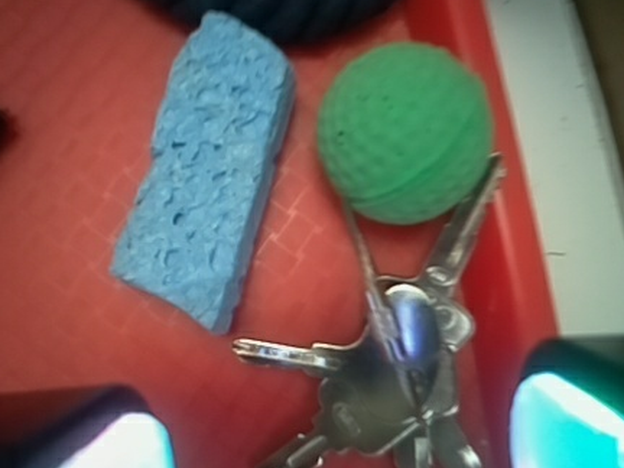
If I'm looking through this camera, how far away is point (132, 370) in cm? -> 12.0 centimeters
Now find how far the green ball seen at (408, 133) is from the blue sponge seen at (204, 174). I need it in cm. -> 4.5 centimeters
What distance separates the blue sponge seen at (204, 174) from the camera in cm? -> 10.7 centimeters
Depth-wise, the green ball seen at (408, 133) or the silver keys seen at (392, 389): which comes first? -> The green ball
need distance the silver keys seen at (392, 389) to point (143, 162)
I need it in cm. -> 8.6 centimeters
